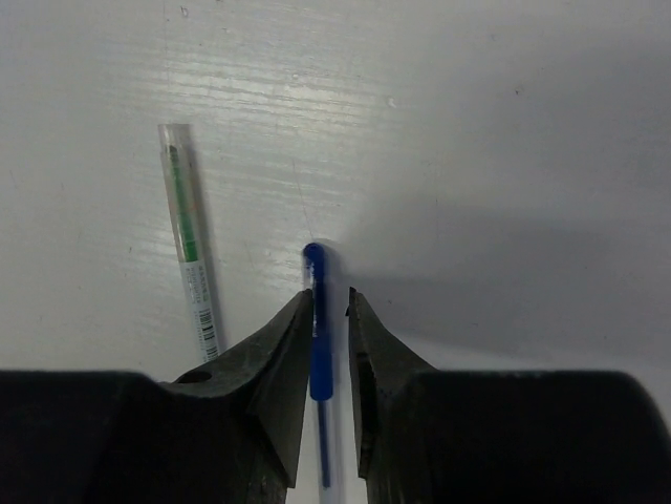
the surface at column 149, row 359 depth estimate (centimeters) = 19.3
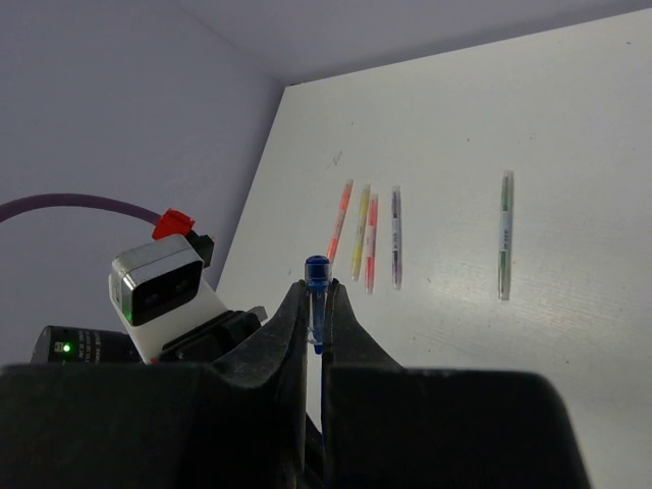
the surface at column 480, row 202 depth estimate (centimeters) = 49.4
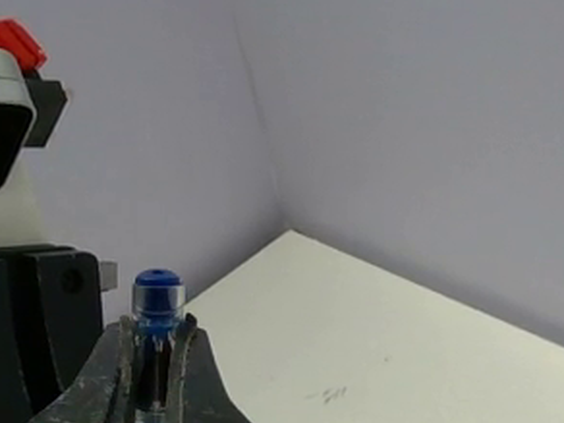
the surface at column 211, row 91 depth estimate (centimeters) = 89.7
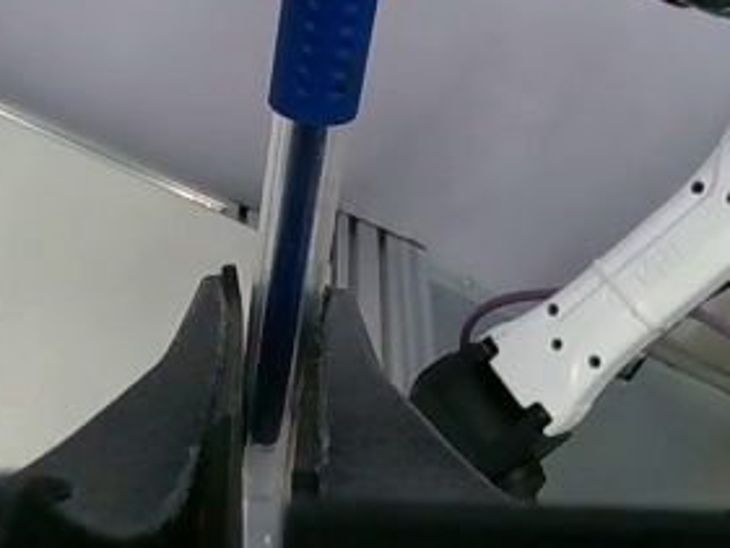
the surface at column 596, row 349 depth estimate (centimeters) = 55.0
